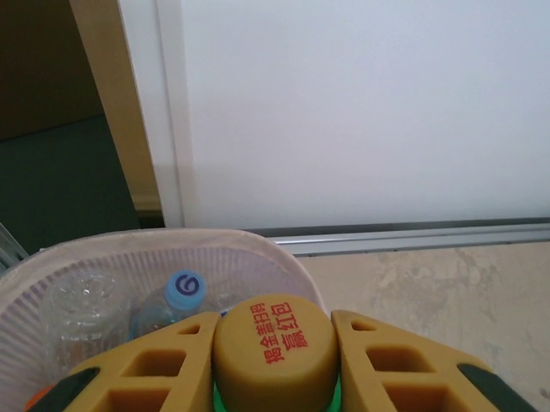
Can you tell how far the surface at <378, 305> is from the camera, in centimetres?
57.8 centimetres.
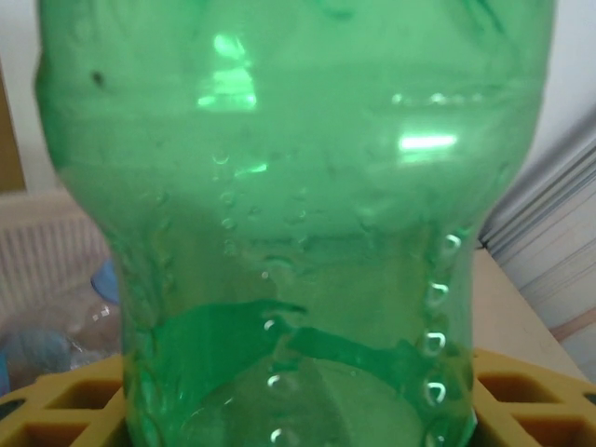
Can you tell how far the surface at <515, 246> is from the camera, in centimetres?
89.6 centimetres.
